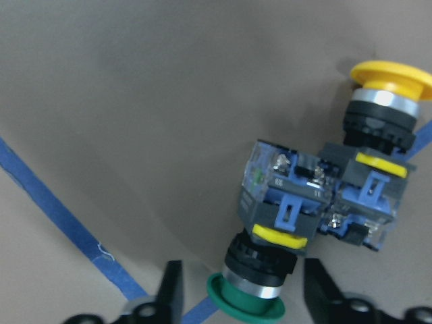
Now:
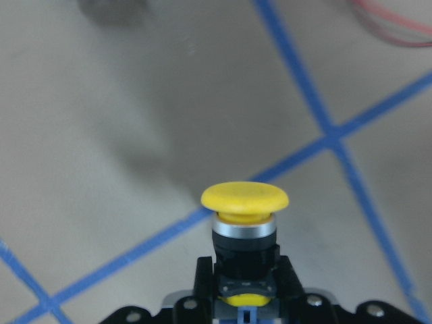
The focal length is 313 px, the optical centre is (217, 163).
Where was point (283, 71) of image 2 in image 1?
out of view
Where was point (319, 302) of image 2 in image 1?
on the gripper
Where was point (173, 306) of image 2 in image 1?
on the gripper
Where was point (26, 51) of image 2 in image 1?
out of view
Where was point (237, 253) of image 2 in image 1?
moved
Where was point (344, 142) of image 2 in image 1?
out of view
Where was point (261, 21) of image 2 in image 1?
out of view
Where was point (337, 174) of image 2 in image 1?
out of view
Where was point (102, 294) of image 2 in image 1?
hidden
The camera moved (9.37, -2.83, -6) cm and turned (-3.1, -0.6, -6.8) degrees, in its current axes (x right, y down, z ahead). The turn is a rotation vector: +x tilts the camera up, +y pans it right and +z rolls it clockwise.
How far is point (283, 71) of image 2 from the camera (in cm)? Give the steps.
Match in image 1: out of view, so can't triangulate
Depth ≈ 20.8 cm
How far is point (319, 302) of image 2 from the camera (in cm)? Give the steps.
Match in image 1: it moves with the camera, so can't triangulate
Depth ≈ 10.8 cm
